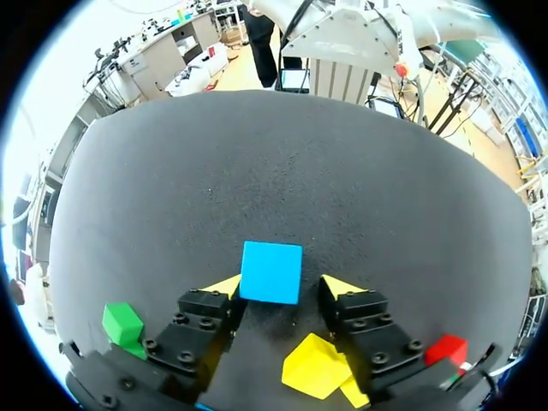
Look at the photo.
A gripper closing on the blue cube needs an opening of about 0.032 metres.
From the look of it, the blue cube is 0.088 metres from the camera.
